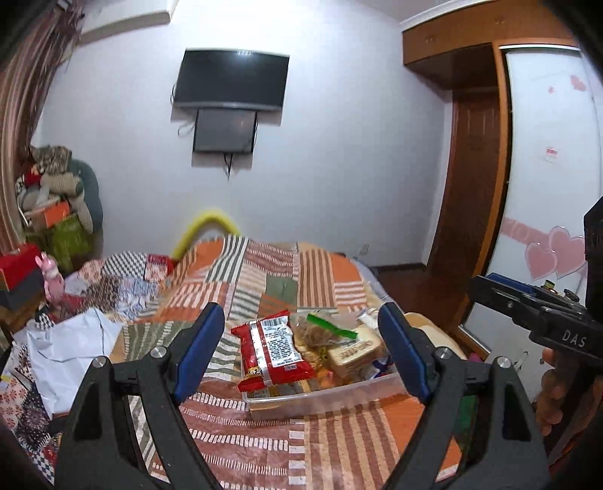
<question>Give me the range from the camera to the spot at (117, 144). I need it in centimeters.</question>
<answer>That's 108.0 cm.</answer>
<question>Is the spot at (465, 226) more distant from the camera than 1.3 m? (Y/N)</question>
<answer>Y.</answer>
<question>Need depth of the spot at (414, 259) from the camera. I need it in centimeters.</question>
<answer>Approximately 228.7 cm.</answer>
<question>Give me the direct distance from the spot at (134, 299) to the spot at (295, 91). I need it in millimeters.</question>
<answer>About 1555 mm, straight-line.</answer>
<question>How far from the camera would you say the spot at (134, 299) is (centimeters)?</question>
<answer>Looks like 74.5 cm.</answer>
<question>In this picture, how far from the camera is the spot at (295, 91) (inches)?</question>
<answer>Somewhere near 53.3 in.</answer>
